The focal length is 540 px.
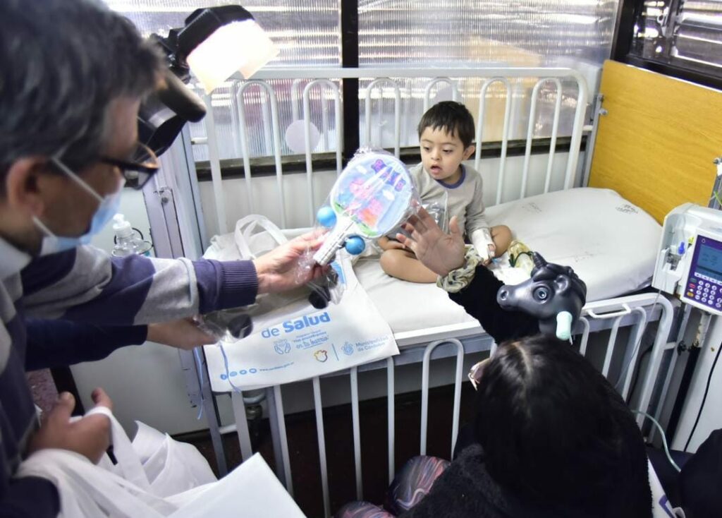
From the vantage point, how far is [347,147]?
1.95 metres

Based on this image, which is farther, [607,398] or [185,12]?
[185,12]

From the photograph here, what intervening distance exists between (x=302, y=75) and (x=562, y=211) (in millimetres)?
1013

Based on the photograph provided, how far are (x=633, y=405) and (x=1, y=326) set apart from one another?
175 centimetres

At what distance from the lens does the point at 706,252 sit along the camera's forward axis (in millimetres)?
1318

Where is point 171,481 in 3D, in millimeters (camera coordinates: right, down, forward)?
(-411, 483, 1171)

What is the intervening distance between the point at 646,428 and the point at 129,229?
5.62ft

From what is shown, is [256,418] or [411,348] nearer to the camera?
[411,348]

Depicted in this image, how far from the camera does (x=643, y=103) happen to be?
72.1 inches

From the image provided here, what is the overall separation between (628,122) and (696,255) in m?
0.75

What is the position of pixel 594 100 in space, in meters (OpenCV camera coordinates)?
(0.89, -0.60, 2.06)

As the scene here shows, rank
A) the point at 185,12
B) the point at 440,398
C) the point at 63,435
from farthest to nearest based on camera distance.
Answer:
the point at 440,398 > the point at 185,12 > the point at 63,435

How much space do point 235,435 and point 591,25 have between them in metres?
2.05

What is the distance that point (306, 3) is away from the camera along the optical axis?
1755mm

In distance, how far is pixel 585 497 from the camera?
74 centimetres

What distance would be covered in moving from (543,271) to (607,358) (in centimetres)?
59

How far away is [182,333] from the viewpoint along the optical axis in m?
1.11

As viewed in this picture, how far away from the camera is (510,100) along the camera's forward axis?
1883 millimetres

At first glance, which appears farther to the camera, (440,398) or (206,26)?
(440,398)

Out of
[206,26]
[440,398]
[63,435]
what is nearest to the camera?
[63,435]

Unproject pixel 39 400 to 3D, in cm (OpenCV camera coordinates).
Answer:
(-87, 38, 146)

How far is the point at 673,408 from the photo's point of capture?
1.64 m

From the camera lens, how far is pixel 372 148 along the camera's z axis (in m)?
1.38
